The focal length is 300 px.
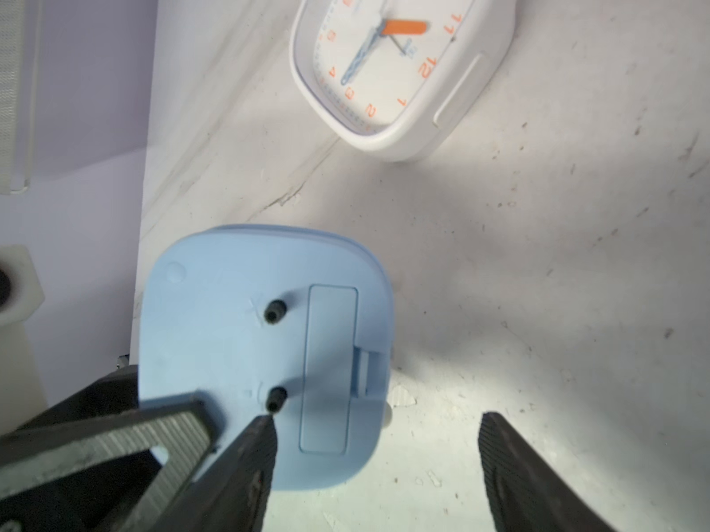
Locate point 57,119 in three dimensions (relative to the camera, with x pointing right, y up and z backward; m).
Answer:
(-0.415, 0.192, -0.441)

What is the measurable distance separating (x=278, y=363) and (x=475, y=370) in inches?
3.45

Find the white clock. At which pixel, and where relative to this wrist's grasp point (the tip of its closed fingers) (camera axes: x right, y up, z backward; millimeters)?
[396,68], offset (12, 131, -35)

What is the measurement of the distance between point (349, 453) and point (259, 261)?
0.231 feet

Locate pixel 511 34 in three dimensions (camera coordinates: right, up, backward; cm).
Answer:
(6.7, 9.2, -12.1)

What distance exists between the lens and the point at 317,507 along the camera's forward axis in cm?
20.3

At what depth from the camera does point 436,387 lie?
147 millimetres

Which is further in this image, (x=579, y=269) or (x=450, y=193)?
(x=450, y=193)

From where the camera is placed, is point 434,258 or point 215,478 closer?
point 215,478

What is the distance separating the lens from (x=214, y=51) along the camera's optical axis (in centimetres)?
32.7

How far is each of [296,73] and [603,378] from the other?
0.599 feet

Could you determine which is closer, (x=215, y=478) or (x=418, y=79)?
(x=215, y=478)

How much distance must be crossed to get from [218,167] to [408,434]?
286 millimetres

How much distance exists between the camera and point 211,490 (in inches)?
2.69

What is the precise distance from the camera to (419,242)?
0.155m

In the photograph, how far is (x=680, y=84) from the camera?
90 mm

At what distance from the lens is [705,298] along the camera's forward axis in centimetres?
8.6

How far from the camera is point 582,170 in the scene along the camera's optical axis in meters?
0.108
